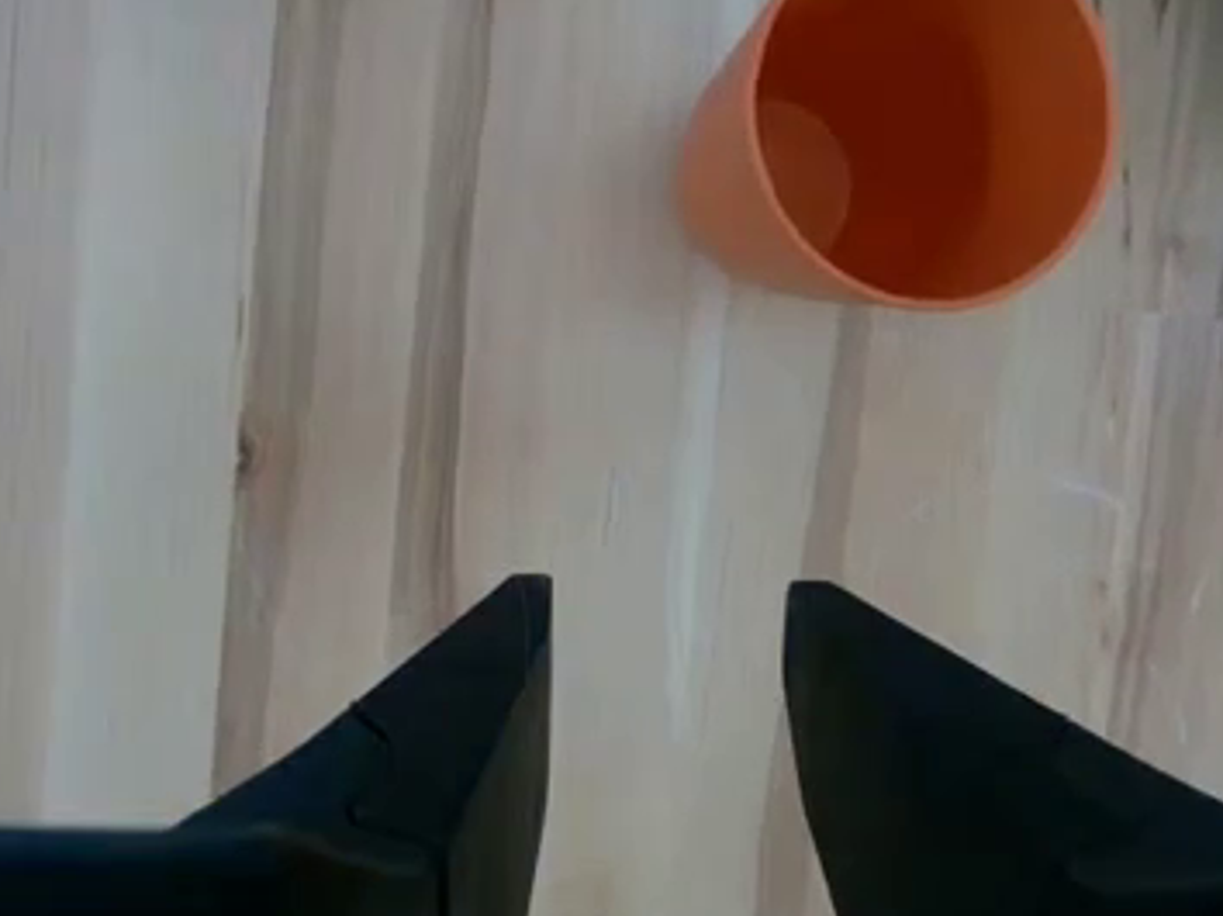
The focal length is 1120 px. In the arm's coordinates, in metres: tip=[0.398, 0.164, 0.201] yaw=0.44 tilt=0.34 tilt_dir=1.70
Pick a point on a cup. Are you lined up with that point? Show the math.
Cup: at (906, 108)
Spot straight below the gripper: (523, 485)
Offset right in the image ≈ 0.097 m
Offset up in the image ≈ 0.098 m
Image right, in the arm's axes = (cos(yaw), sin(yaw)) = (cos(0.44), sin(0.44)) = (0.905, 0.426)
Image up, in the arm's axes = (-sin(yaw), cos(yaw)) = (-0.426, 0.905)
Move = offset right × image right + offset up × image up = 0.097 × (0.905, 0.426) + 0.098 × (-0.426, 0.905) = (0.046, 0.130) m
Target = tip + move = (0.398, 0.164) + (0.046, 0.130) = (0.444, 0.294) m
Distance to move = √(0.046² + 0.130²) = 0.138 m
Lined up (within 0.02 m)? 0.138 ≥ 0.02, so no
